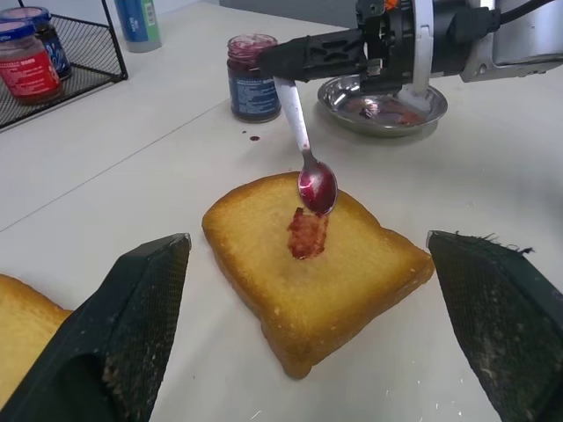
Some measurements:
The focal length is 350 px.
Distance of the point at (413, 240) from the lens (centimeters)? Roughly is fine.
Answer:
26 cm.
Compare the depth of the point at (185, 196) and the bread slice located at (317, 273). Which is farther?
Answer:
The point at (185, 196).
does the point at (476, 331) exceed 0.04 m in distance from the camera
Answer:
Yep.
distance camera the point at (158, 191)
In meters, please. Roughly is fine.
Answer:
0.30 m.
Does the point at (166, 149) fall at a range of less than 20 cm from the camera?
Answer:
Nope.
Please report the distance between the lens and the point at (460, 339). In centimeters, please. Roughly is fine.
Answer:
9 cm.
